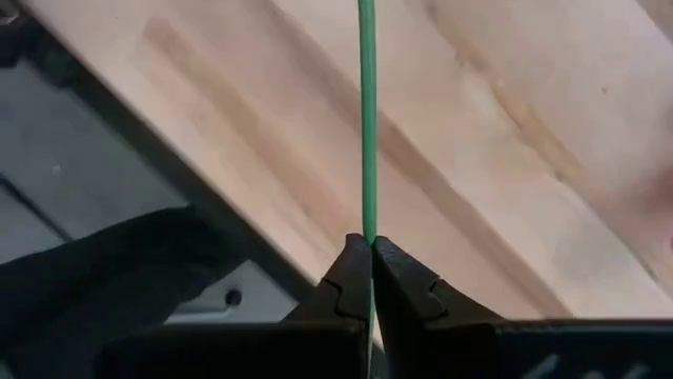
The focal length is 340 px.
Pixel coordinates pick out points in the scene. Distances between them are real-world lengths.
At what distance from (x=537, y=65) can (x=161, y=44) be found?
6.81 inches

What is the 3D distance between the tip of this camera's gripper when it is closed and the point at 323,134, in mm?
74

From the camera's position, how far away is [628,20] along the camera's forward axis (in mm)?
117

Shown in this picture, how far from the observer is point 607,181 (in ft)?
0.452

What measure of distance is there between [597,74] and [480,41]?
0.044m

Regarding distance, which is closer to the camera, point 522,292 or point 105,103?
point 522,292

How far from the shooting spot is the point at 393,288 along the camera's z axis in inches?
2.97

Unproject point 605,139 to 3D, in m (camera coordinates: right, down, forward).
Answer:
(0.103, -0.019, 0.132)

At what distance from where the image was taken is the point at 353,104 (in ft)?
0.507

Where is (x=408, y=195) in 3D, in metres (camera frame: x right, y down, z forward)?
(0.031, 0.003, 0.164)

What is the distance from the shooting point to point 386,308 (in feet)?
0.271

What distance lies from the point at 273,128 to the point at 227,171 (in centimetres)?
3.9

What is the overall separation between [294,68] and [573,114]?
0.118 m

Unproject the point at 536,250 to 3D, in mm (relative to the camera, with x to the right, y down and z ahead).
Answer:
(90, 29, 157)

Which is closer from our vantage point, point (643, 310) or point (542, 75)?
point (542, 75)

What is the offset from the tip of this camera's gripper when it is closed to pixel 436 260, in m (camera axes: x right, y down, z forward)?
(0.037, 0.018, 0.064)

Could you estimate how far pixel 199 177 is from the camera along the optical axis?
0.637 feet

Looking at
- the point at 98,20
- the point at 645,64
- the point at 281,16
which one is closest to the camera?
the point at 645,64

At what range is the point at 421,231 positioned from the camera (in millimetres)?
169

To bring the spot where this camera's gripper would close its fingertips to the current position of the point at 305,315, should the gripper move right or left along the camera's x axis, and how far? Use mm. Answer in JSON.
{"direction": "left", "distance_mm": 17}

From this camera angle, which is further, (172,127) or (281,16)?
(172,127)

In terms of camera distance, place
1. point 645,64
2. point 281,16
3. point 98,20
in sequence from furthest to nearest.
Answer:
point 98,20, point 281,16, point 645,64

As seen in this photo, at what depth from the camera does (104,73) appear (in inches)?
7.28

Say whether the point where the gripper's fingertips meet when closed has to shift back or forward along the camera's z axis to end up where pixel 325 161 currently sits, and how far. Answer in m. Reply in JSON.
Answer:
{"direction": "forward", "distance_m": 0.060}

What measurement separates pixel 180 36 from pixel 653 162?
21.3 cm

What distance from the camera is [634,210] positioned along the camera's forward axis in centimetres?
13.9

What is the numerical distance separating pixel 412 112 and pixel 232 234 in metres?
0.127
